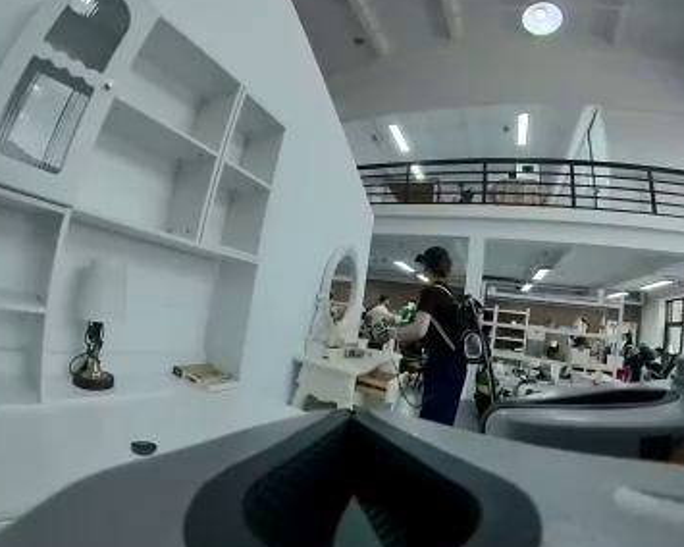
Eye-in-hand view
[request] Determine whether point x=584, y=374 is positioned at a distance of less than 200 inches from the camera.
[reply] Yep
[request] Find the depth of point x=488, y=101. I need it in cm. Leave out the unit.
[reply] 395.8
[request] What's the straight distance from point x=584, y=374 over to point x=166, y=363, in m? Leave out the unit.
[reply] 4.656
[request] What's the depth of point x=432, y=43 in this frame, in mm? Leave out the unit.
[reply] 4102
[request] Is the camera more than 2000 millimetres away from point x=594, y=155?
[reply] Yep
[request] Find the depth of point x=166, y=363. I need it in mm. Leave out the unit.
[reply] 1048
